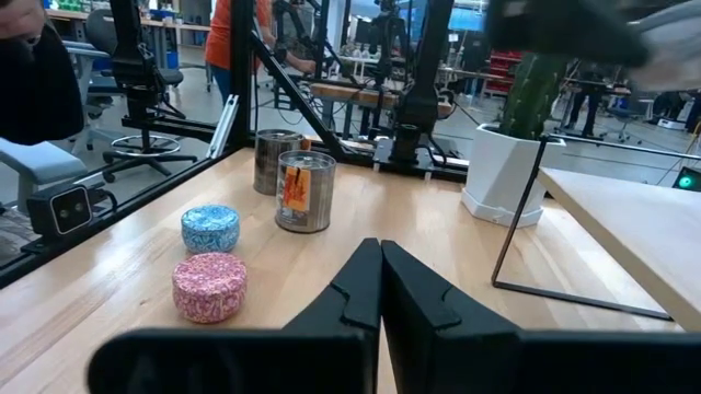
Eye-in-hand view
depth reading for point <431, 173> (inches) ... 28.9
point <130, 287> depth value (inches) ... 13.2
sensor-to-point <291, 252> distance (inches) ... 16.7
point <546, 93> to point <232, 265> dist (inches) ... 19.3
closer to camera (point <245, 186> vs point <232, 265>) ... point <232, 265>
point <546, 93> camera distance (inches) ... 20.4
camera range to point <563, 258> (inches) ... 19.4
